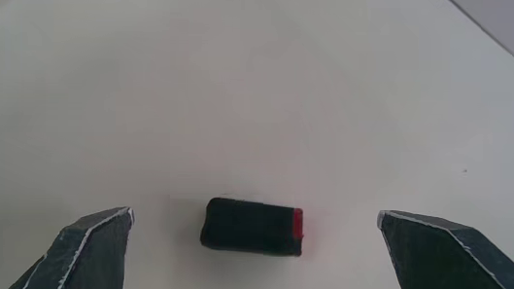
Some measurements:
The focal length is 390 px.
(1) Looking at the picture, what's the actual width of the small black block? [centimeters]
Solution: 1.7 centimeters
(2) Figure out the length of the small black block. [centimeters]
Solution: 3.2 centimeters
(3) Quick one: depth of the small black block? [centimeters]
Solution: 12.5 centimeters
